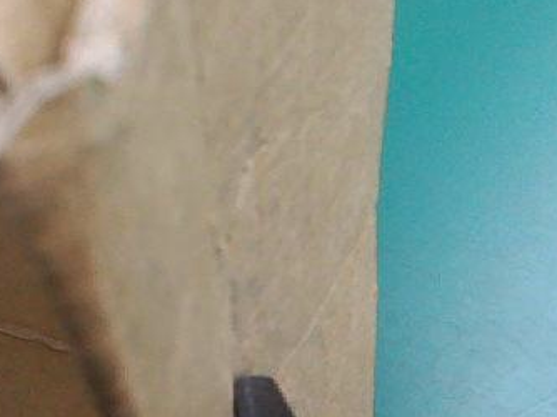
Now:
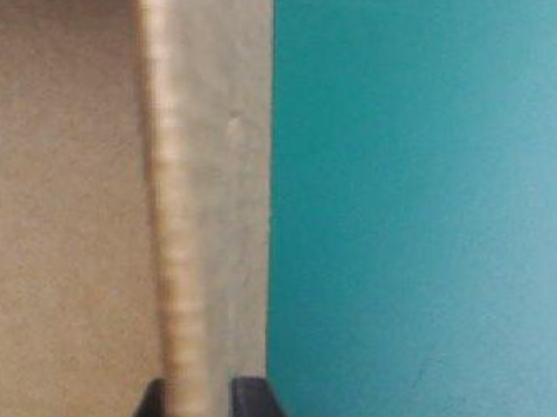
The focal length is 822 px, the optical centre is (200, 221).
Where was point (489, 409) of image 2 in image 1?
[497, 229]
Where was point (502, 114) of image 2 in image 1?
out of view
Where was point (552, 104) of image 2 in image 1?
out of view
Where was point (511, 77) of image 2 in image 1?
out of view
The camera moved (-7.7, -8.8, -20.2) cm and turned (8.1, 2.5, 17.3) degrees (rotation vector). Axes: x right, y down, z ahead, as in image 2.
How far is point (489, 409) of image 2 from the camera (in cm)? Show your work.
In image 1: (497, 229)
Lens distortion: small
Corrected for the turn = (497, 229) rotated by (-8.1, -2.5, -17.3) degrees = (465, 260)
Parallax in y = 260 - 409 = -149 px
Pixels from centre = 260 - 221 = 39 px
Depth = (focal length * move down - pixels from centre * move ahead) / parallax = (822 * (-8.8) - 39 * (-20.2)) / (-149) = (-7233.6 - (-787.8)) / (-149) = -6445.8 / (-149) = 43.3 cm
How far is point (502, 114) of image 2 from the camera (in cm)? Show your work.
In image 1: out of view, so can't triangulate
Depth ≈ 52.2 cm
